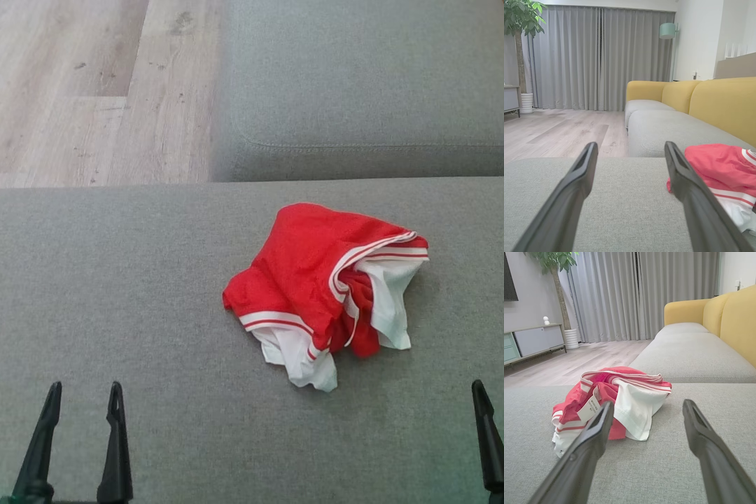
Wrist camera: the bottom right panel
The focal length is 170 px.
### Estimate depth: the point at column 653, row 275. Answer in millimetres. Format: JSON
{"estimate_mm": 3422}

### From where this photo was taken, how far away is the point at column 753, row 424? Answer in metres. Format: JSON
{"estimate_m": 0.271}

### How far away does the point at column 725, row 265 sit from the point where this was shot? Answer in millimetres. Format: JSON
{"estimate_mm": 2579}

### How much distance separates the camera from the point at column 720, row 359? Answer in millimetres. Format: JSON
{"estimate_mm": 707}

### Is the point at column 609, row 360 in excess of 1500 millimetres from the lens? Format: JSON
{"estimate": true}

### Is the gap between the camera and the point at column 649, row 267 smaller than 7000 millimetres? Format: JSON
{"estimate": true}

